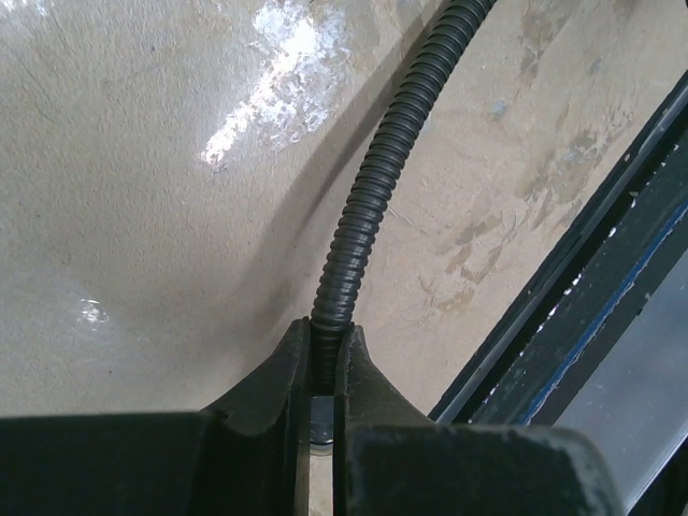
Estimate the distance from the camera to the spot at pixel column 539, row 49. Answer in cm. about 18.7cm
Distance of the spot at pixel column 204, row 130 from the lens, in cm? about 12.9cm
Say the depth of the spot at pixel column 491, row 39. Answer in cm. about 17.1cm
